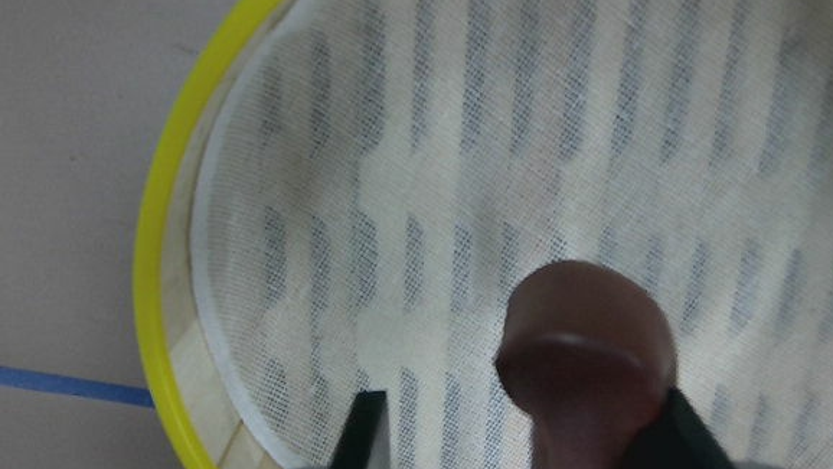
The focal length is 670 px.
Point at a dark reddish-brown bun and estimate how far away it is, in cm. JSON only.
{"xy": [585, 334], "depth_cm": 13.7}
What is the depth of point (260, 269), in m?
0.19
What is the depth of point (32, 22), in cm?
26.2
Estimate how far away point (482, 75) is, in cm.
18.0
